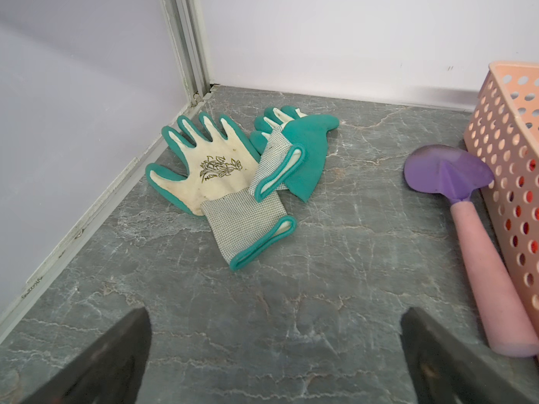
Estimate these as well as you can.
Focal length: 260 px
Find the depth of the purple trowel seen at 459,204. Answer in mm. 219 millimeters.
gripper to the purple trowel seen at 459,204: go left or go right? Right.
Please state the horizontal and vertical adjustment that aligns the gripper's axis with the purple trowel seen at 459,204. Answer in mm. 160 millimeters right; 31 millimeters down.
